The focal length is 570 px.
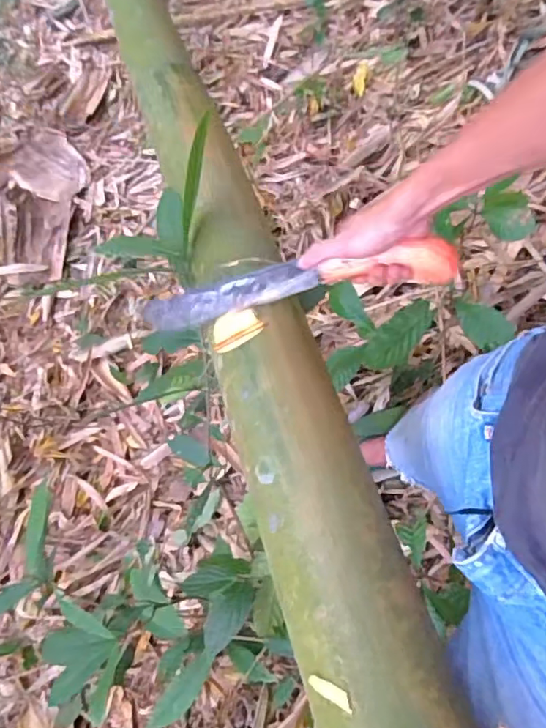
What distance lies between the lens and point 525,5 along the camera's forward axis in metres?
1.85

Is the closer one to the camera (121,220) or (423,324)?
(423,324)

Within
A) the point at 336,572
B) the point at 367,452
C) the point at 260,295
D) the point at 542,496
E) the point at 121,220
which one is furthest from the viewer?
the point at 121,220

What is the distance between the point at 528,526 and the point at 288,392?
294mm

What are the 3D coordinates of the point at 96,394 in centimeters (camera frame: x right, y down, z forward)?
(-56.6, 9.8, 184.7)

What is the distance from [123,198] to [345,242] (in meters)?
1.94

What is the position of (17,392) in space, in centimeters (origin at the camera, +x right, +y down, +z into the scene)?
(-88.7, 10.0, 199.3)

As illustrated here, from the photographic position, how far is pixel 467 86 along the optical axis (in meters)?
1.74

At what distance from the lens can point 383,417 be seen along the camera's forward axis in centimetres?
132.5

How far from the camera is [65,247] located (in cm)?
225.9

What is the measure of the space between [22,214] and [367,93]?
137.6 cm

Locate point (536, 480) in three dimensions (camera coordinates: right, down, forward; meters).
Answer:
(0.183, 0.080, 0.398)

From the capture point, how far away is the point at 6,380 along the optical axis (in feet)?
6.74

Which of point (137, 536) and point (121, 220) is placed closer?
point (137, 536)

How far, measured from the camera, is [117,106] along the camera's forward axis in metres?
2.65

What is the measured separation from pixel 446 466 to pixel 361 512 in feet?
0.44

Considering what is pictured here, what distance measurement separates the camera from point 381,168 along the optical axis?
1776 mm

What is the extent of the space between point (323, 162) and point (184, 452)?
1.19m

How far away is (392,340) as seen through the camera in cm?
98.4

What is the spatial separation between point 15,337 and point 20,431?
1.474ft

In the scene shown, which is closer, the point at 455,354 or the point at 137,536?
the point at 455,354

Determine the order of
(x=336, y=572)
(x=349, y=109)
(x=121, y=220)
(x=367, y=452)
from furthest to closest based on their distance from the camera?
(x=121, y=220) → (x=349, y=109) → (x=367, y=452) → (x=336, y=572)

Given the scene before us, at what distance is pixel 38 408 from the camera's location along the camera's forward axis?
190.9cm
